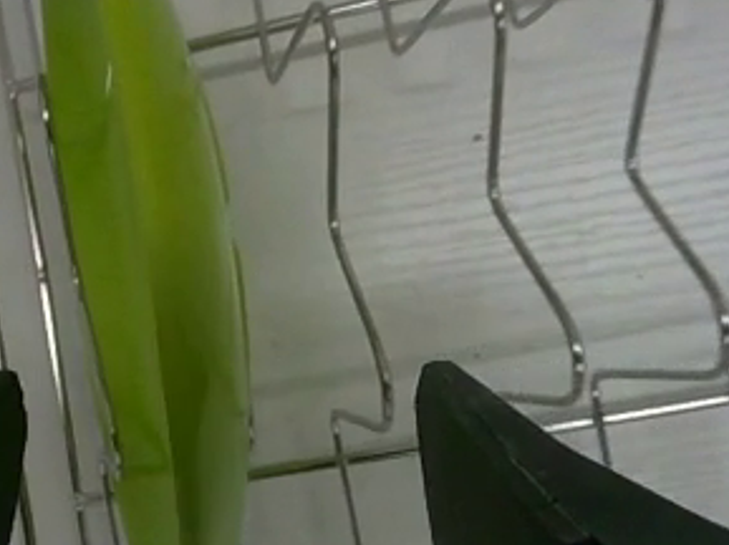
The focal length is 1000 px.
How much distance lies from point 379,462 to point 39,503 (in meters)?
0.098

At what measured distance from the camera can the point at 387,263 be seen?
0.904 feet

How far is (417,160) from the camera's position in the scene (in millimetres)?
276

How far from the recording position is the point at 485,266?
274 mm

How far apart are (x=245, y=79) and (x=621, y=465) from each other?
0.145 meters

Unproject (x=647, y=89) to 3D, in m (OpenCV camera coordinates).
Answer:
(0.074, -0.048, 0.272)

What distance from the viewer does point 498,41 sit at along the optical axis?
0.900 feet

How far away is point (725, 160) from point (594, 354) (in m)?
0.061

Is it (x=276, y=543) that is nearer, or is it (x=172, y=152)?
(x=172, y=152)

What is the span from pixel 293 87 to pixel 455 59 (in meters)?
0.045

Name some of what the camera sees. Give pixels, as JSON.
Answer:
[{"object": "plate", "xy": [142, 276]}]

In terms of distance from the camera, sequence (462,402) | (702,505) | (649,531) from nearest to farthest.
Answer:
1. (649,531)
2. (462,402)
3. (702,505)

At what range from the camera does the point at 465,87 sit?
27.6 centimetres

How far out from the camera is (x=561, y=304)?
0.891 feet

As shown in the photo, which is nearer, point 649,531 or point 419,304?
point 649,531

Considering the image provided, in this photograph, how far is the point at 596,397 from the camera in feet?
0.885

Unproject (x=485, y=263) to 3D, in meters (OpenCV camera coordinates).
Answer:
(0.032, -0.002, 0.274)

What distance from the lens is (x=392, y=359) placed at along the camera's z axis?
27.4cm
